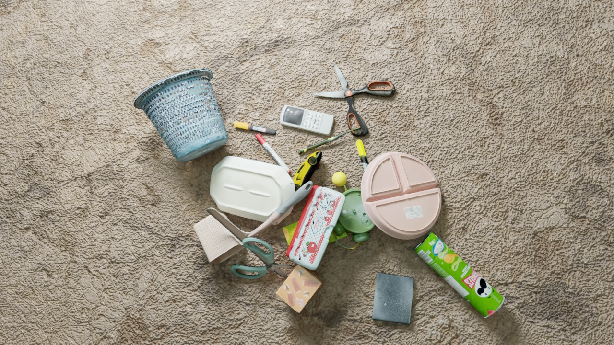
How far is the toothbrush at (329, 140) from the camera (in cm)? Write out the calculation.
Edge pixels: (298, 152), (360, 127)
Physical size across the view ≈ 18.6 cm
Size in the image = √((360 - 298)² + (152 - 127)²) = 67 px
Focal length ≈ 440 px
Distance from the camera = focal length × physical size / size in the image = 440 × 18.6 / 67 = 122.1 cm
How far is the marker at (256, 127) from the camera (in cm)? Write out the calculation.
Edge pixels: (233, 124), (275, 131)
Physical size across the view ≈ 12.3 cm
Size in the image = √((275 - 233)² + (131 - 124)²) = 43 px
Distance from the camera = focal length × physical size / size in the image = 440 × 12.3 / 43 = 125.9 cm
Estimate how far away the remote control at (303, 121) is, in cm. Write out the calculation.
Edge pixels: (280, 113), (332, 125)
Physical size across the view ≈ 14.9 cm
Size in the image = √((332 - 280)² + (125 - 113)²) = 53 px
Distance from the camera = focal length × physical size / size in the image = 440 × 14.9 / 53 = 123.7 cm
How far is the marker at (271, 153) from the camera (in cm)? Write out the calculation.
Edge pixels: (256, 133), (289, 173)
Physical size across the view ≈ 14.6 cm
Size in the image = √((289 - 256)² + (173 - 133)²) = 52 px
Distance from the camera = focal length × physical size / size in the image = 440 × 14.6 / 52 = 123.5 cm
